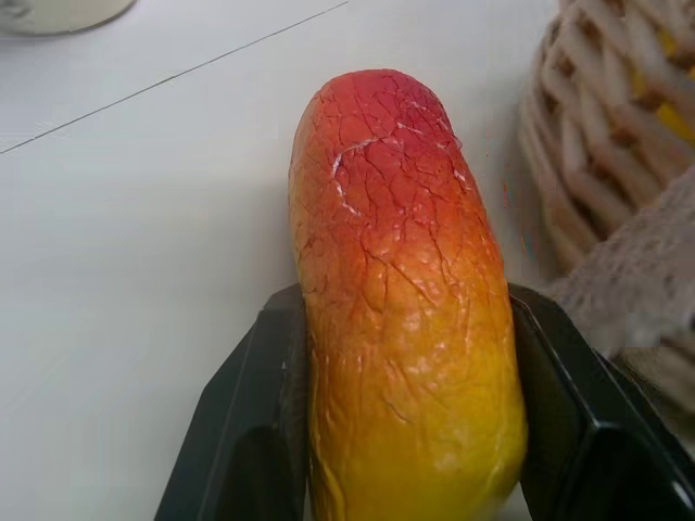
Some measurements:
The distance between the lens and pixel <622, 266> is 73 mm.
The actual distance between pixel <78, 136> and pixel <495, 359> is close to 173 mm.
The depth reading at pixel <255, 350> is 68 mm.
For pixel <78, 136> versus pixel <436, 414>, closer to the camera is pixel <436, 414>.
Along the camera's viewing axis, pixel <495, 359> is 67 mm out.
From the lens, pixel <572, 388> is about 61 mm away.
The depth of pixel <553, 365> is 64 mm.
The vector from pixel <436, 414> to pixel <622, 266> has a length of 43 mm.
